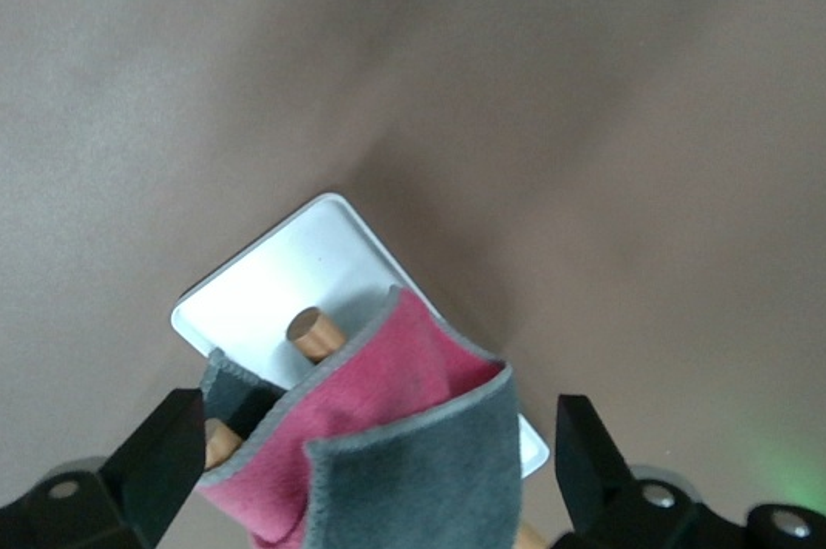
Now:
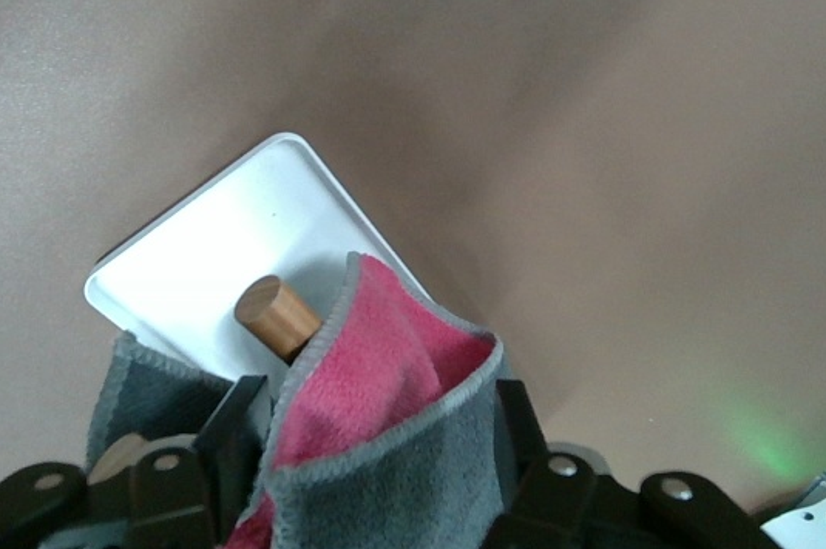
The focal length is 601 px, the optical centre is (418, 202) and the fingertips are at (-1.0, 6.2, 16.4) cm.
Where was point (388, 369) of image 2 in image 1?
[401, 376]
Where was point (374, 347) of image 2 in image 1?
[392, 358]
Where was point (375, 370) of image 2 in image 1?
[390, 375]
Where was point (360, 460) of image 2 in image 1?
[374, 438]
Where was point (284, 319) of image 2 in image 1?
[321, 339]
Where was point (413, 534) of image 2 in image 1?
[418, 504]
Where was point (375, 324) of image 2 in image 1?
[397, 342]
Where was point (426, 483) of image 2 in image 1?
[430, 466]
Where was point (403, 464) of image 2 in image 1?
[410, 447]
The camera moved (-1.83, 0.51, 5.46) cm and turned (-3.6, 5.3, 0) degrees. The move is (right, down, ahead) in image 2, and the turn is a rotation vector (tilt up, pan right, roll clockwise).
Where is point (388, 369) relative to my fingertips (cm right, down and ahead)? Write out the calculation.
In image 1: (401, 376)
Lens distortion: small
Corrected for the turn = (401, 376) rotated by (3.6, -5.3, 0) degrees = (346, 337)
Shift in x = 346 - 388 = -42 px
Pixels from centre = 346 - 418 = -72 px
Depth = (focal length * move right - pixels from centre * move ahead) / shift = (601 * (-1.83) - (-72) * 5.46) / (-42) = (-1099.83 - (-393.12)) / (-42) = -706.71 / (-42) = 16.8 cm
Right of the camera = (x - centre x) * depth / focal length = (388 - 418) * 16.8 / 601 = -0.8 cm
Down from the camera = (y - centre y) * depth / focal length = (369 - 202) * 16.8 / 601 = 4.7 cm
Offset = (right, down, depth) - fingertips = (-0.8, 4.7, 16.8) - (-1.0, 6.2, 16.4) = (0.2, -1.5, 0.4) cm
Between the fingers? maybe
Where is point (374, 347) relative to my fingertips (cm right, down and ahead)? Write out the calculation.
In image 1: (392, 358)
Lens distortion: small
Corrected for the turn = (392, 358) rotated by (3.6, -5.3, 0) degrees = (337, 319)
Shift in x = 337 - 374 = -37 px
Pixels from centre = 337 - 418 = -81 px
Depth = (focal length * move right - pixels from centre * move ahead) / shift = (601 * (-1.83) - (-81) * 5.46) / (-37) = (-1099.83 - (-442.26)) / (-37) = -657.57 / (-37) = 17.8 cm
Right of the camera = (x - centre x) * depth / focal length = (374 - 418) * 17.8 / 601 = -1.3 cm
Down from the camera = (y - centre y) * depth / focal length = (347 - 202) * 17.8 / 601 = 4.3 cm
Offset = (right, down, depth) - fingertips = (-1.3, 4.3, 17.8) - (-1.0, 6.2, 16.4) = (-0.3, -1.9, 1.4) cm
Between the fingers? no
